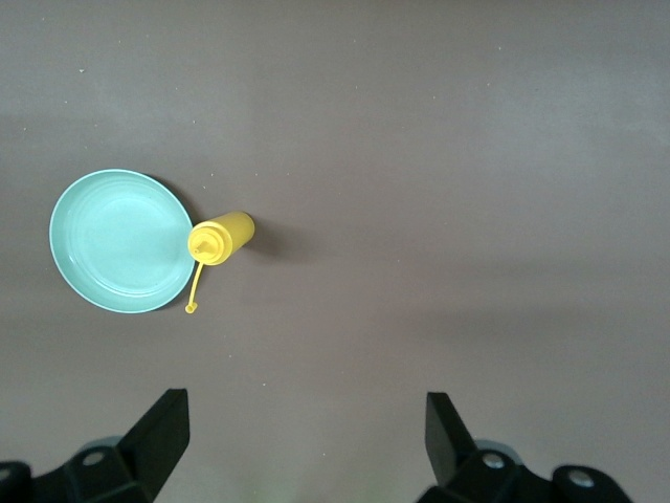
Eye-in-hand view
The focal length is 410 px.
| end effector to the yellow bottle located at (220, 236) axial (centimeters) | 27 |
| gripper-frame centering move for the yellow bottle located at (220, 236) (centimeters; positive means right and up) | -11, 5 |
